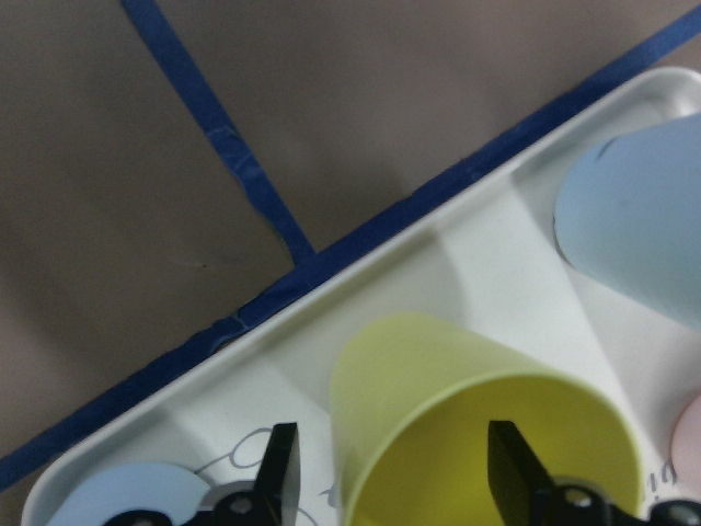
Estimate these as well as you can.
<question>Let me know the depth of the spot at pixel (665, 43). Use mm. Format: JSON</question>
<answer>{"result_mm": 209}</answer>
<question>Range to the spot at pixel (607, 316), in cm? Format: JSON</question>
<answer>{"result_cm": 22.0}</answer>
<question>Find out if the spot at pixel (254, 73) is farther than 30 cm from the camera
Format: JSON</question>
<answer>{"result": false}</answer>
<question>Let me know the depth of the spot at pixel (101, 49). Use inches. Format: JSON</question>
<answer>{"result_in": 6.6}</answer>
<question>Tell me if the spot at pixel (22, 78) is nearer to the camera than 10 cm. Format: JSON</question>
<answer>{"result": false}</answer>
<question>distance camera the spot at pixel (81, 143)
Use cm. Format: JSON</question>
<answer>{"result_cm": 17.2}</answer>
